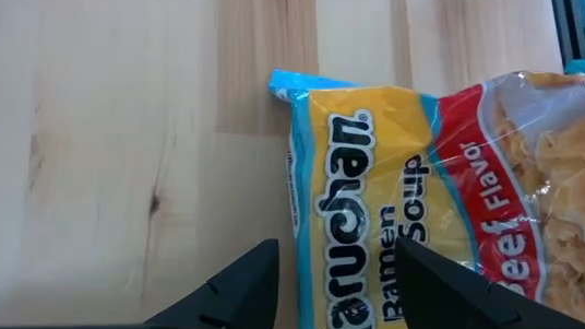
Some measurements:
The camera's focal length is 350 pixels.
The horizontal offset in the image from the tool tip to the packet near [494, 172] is 50 mm to the right.
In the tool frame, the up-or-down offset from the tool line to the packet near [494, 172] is 24 mm up.
